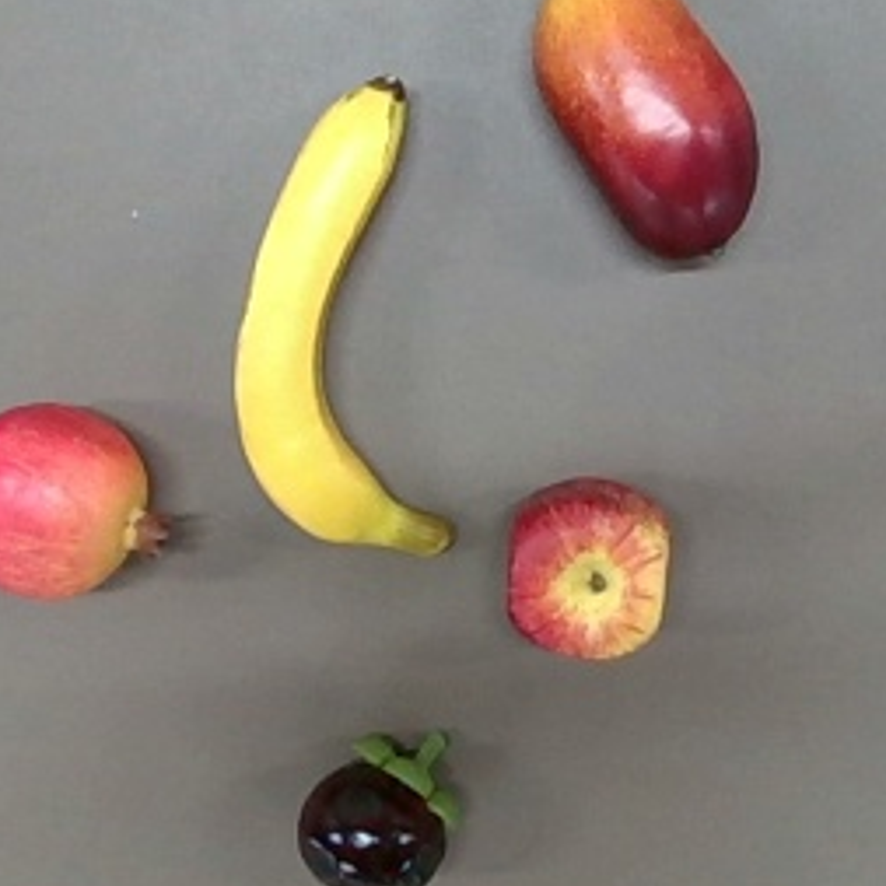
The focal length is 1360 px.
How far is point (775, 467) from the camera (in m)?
0.557
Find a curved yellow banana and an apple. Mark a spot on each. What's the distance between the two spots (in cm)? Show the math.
Curved yellow banana: pixel (306, 460), depth ≈ 53.6 cm
Apple: pixel (586, 600), depth ≈ 50.7 cm
Difference across the image ≈ 11.9 cm
Depth difference = 53.6 - 50.7 = 2.9 cm
Distance = √(difference across the image² + depth difference²) = √(11.9² + 2.9²) = 12.2 cm
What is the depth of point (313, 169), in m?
0.513
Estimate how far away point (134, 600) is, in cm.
58.6
